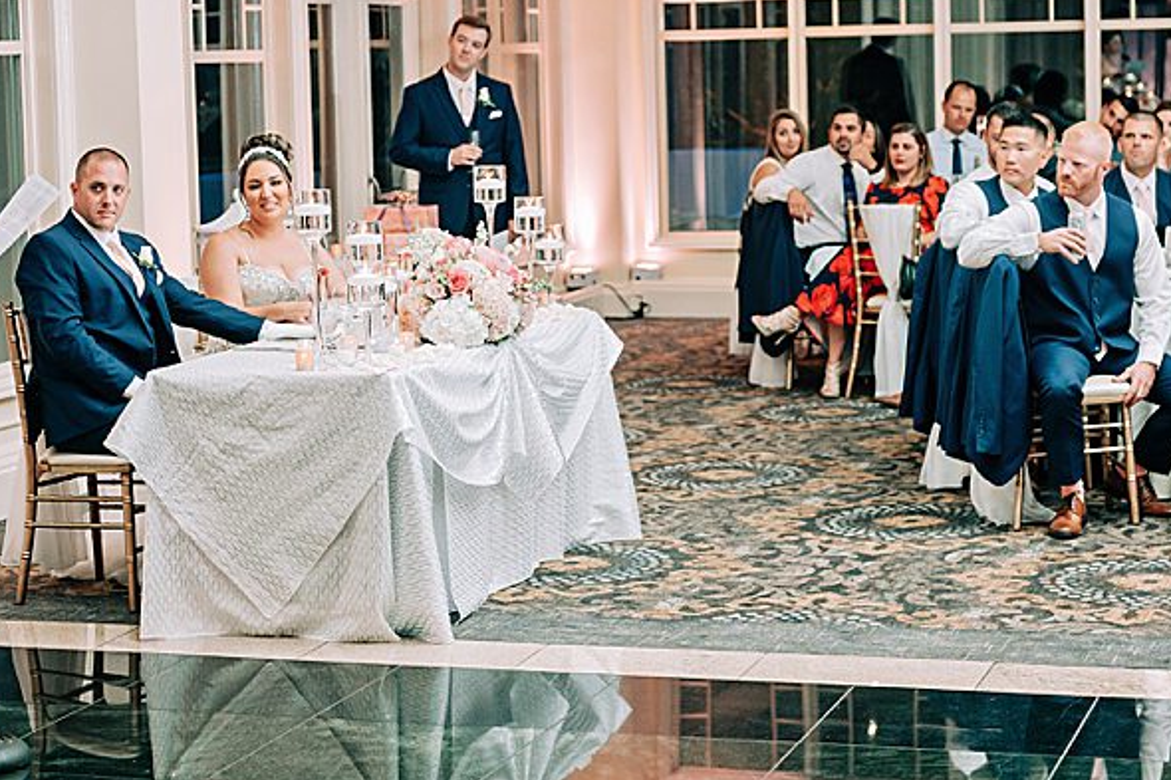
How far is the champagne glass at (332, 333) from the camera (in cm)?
764.0
